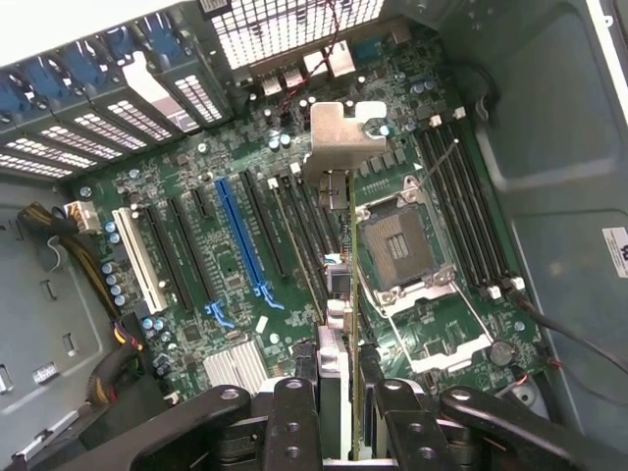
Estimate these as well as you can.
From where the camera stands, is the CPU socket at x=396, y=245 or the point at x=549, y=78 closer? Answer: The point at x=549, y=78.
Say the depth of the motherboard at x=196, y=187. A rough figure will do. Write numbers in words. Answer: Thirty centimetres.
I'm wondering how far the motherboard at x=196, y=187 is from the CPU socket at x=396, y=245. A rough figure will do. Write numbers in words. Answer: Seventeen centimetres.
